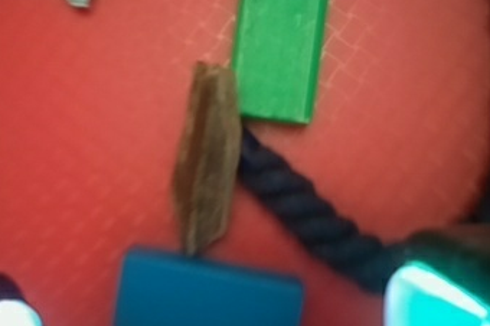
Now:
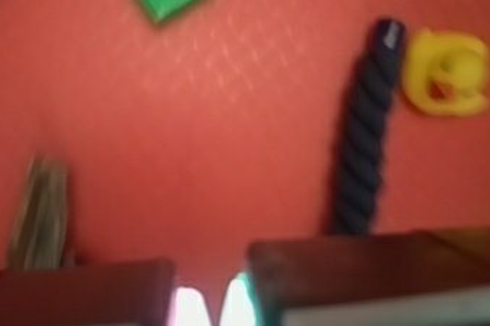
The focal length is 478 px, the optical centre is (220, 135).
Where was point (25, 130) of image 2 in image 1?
[172, 80]
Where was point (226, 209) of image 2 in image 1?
[410, 95]
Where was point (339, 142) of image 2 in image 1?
out of view
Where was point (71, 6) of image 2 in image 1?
out of view
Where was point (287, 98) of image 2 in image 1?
out of view
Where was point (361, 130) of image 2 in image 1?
out of view
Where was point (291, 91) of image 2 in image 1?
out of view
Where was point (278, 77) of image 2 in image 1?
out of view
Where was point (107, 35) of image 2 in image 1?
out of view
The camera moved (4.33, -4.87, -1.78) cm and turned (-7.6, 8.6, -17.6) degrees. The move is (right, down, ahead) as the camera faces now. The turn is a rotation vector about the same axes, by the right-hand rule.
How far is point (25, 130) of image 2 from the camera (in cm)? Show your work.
Same point in image 1: (172, 80)
Lens distortion: small
With the camera's turn undone = (172, 80) rotated by (7.6, -8.6, 17.6) degrees = (127, -11)
Parallax in y = -11 - 130 = -141 px
Pixels from centre = -11 - 135 = -146 px
Depth = (focal length * move down - pixels from centre * move ahead) / parallax = (478 * (-4.87) - (-146) * (-1.78)) / (-141) = (-2327.86 - 259.88) / (-141) = -2587.74 / (-141) = 18.4 cm
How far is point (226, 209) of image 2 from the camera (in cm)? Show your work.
Same point in image 1: (410, 95)
Lens distortion: small
With the camera's turn undone = (410, 95) rotated by (7.6, -8.6, 17.6) degrees = (346, 82)
Parallax in y = 82 - 209 = -127 px
Pixels from centre = 82 - 135 = -53 px
Depth = (focal length * move down - pixels from centre * move ahead) / parallax = (478 * (-4.87) - (-53) * (-1.78)) / (-127) = (-2327.86 - 94.34) / (-127) = -2422.2 / (-127) = 19.1 cm
